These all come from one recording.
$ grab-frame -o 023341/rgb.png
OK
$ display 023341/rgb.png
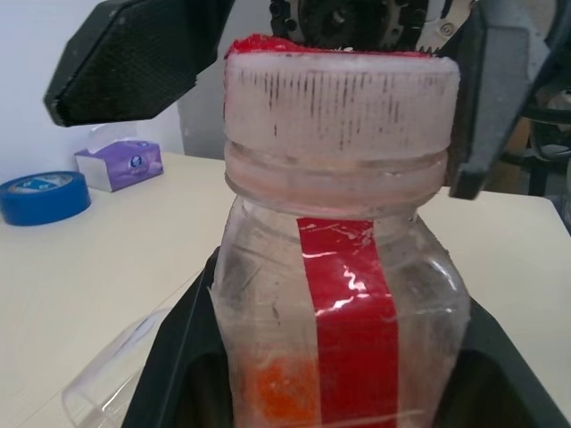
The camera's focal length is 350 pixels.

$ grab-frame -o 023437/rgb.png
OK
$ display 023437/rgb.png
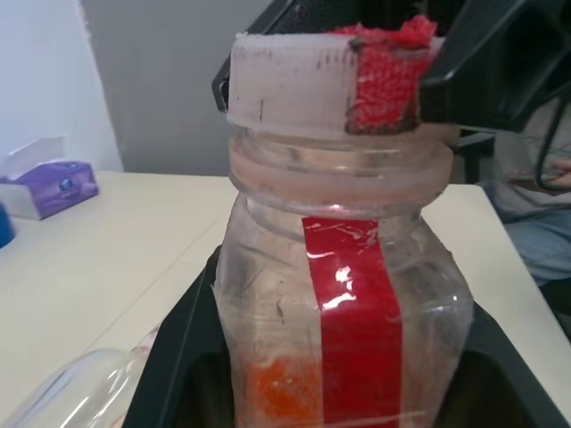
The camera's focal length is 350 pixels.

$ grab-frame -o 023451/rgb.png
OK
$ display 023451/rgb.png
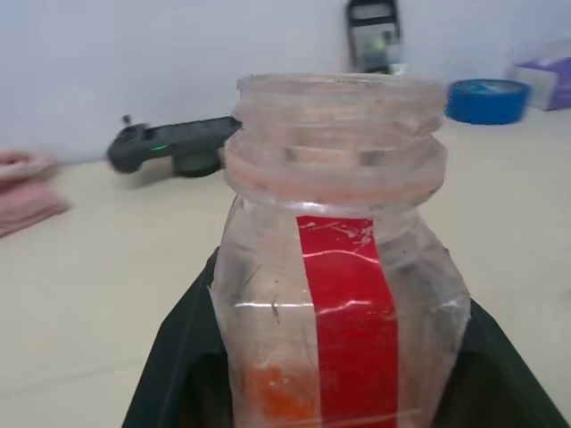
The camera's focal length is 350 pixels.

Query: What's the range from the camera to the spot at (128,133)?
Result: ~0.46 metres
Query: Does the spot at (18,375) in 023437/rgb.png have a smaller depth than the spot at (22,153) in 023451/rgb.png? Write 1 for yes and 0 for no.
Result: 1
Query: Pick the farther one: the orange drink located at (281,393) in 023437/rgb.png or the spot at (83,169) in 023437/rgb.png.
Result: the spot at (83,169) in 023437/rgb.png
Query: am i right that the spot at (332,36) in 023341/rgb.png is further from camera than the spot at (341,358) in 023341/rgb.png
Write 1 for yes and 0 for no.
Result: 1
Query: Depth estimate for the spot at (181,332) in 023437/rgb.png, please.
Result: ~0.06 metres
